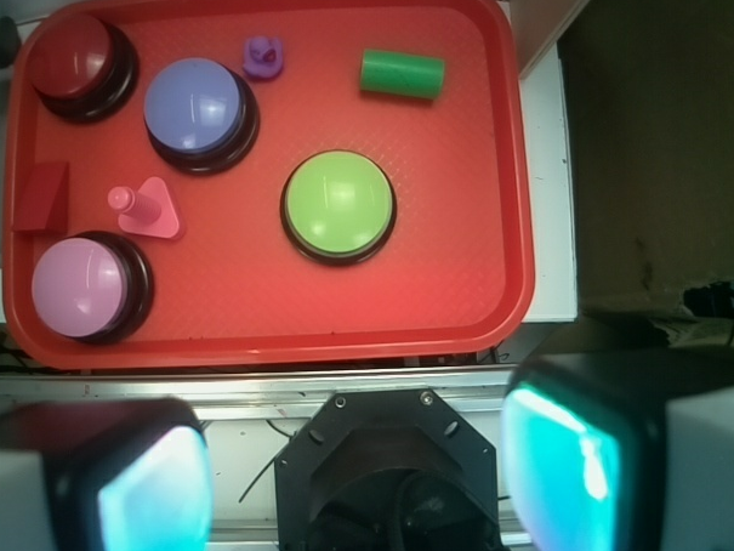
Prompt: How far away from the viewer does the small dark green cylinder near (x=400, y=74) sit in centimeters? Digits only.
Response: 29.1

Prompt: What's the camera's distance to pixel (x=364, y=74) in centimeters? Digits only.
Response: 29.3

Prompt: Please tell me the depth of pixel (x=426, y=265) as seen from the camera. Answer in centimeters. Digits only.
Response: 30.1

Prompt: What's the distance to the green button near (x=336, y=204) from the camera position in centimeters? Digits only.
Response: 27.6

